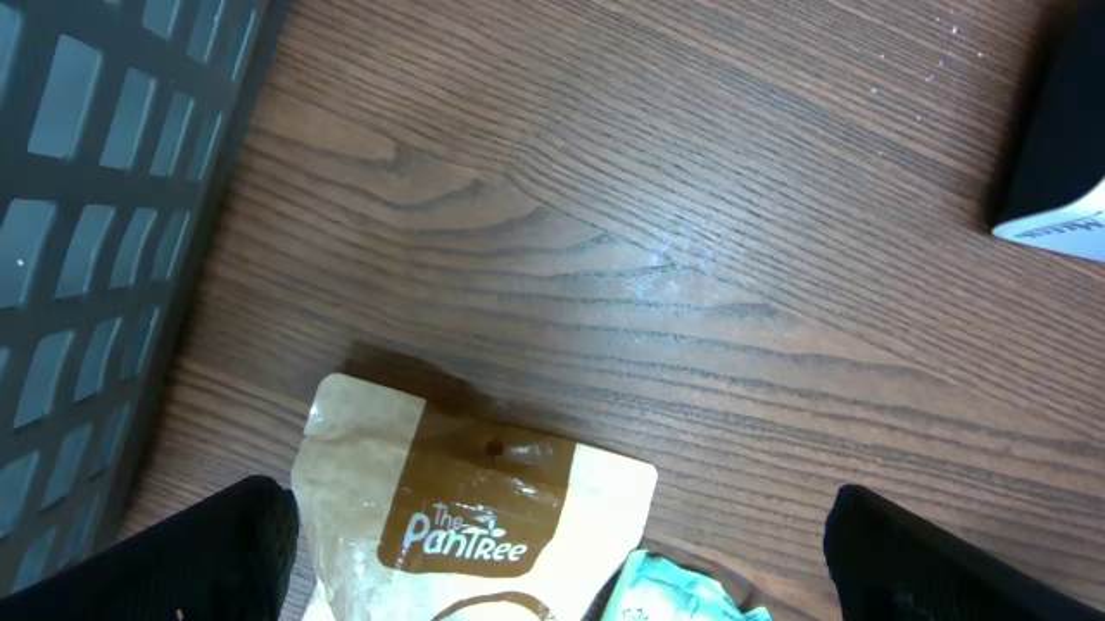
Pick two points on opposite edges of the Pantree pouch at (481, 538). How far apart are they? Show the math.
Real span: about 14.3 cm
Endpoints: (292, 484), (610, 575)
Span in the image = sqrt((610 - 292)^2 + (575 - 484)^2) = 331 px
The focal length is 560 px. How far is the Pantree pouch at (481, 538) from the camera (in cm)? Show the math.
Distance from the camera = focal length * real span / span in the image = 560 * 14.3 / 331 = 24.2 cm
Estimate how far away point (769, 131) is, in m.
0.252
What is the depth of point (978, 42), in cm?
25.3
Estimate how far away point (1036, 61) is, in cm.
25.6
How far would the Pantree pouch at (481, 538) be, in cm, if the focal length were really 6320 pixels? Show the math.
Distance from the camera = focal length * real span / span in the image = 6320 * 14.3 / 331 = 273.0 cm
